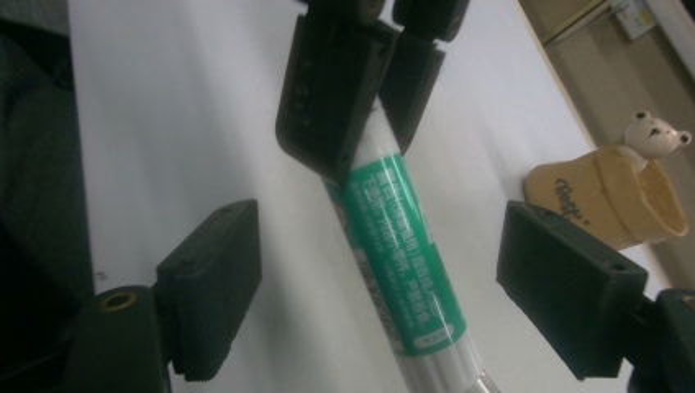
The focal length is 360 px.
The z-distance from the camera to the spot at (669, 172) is 135 cm.
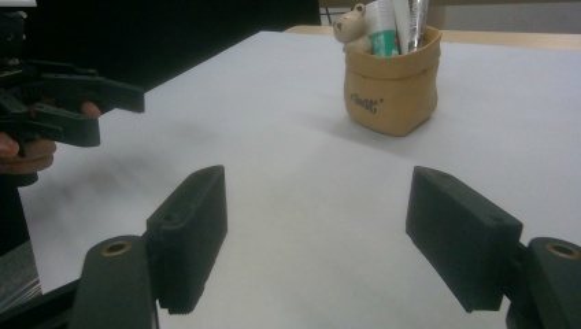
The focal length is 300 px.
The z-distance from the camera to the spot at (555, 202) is 19 cm.
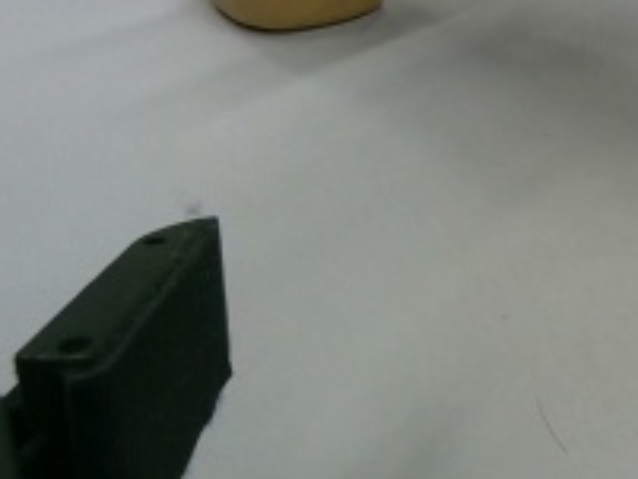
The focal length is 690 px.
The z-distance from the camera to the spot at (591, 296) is 20 cm.
